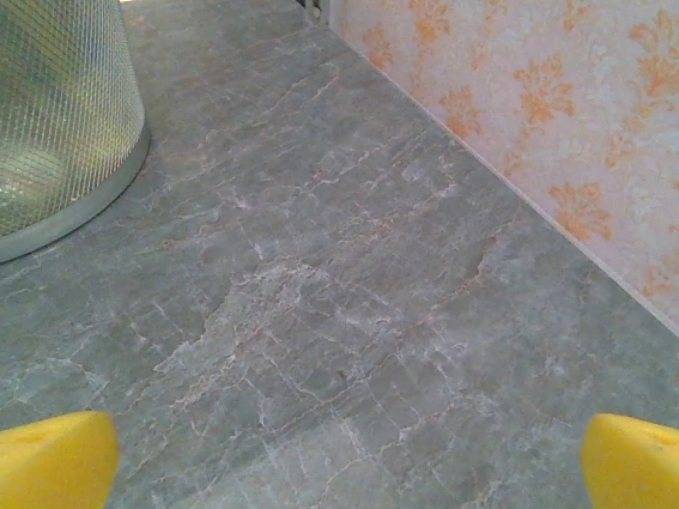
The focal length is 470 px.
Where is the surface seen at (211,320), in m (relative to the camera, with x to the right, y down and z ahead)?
(-0.066, 0.034, 0.241)

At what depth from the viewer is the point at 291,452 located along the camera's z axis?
0.20m

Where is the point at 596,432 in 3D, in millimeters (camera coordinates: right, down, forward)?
(50, 35, 89)

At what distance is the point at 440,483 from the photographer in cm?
19.4

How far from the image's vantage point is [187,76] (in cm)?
39.5

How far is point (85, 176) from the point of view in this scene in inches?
10.56

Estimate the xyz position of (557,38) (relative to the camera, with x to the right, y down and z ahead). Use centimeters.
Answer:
(14.7, -14.6, 31.2)

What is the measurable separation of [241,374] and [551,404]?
148 millimetres

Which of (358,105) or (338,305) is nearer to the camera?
(338,305)

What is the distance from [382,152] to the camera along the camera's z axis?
33.8cm

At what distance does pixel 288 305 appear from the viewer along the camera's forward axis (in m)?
0.25

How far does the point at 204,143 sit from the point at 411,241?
166mm

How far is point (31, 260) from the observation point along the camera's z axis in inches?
10.31

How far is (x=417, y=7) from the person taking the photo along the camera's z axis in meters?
0.42

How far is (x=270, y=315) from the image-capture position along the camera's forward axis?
24.4 centimetres

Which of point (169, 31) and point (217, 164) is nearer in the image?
point (217, 164)

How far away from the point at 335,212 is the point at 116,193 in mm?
137

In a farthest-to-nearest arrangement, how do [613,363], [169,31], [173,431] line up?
[169,31]
[613,363]
[173,431]

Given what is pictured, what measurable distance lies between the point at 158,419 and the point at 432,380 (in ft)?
0.42

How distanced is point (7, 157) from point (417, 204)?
22.4 cm

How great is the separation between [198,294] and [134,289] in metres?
0.03

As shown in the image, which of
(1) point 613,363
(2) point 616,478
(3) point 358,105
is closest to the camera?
(2) point 616,478

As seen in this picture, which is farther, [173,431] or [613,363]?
[613,363]
